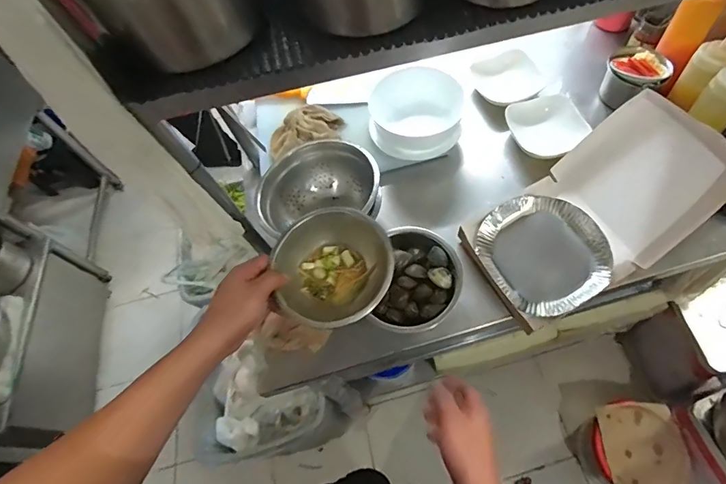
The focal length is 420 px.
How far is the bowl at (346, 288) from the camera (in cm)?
54.6
